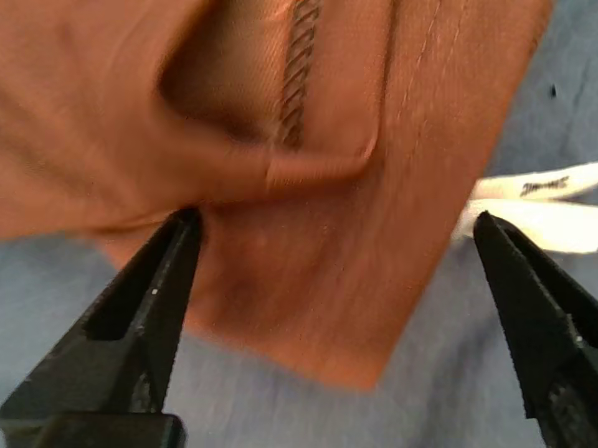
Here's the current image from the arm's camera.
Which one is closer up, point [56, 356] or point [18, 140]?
Point [56, 356].

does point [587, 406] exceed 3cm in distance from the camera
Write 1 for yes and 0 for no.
1

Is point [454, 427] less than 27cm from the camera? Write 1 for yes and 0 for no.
1

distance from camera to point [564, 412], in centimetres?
7.3cm.

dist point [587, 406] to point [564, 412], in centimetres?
0.7cm.

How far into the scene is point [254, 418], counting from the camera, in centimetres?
14.6cm.

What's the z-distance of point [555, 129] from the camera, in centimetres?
13.9cm.

